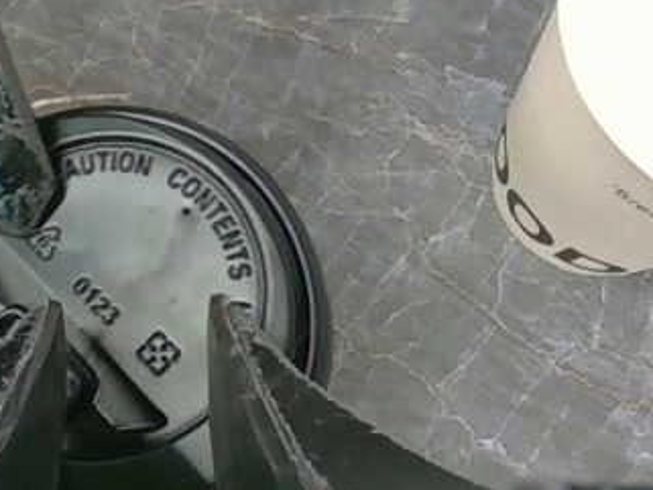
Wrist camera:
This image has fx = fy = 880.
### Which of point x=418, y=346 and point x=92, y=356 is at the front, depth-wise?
point x=92, y=356

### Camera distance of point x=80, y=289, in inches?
6.2 inches

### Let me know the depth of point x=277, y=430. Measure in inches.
3.7 inches

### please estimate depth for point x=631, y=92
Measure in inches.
7.2 inches

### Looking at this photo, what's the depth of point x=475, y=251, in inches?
11.4 inches

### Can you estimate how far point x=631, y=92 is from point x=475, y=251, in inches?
4.4 inches

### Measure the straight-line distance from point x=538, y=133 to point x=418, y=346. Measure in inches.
3.3 inches

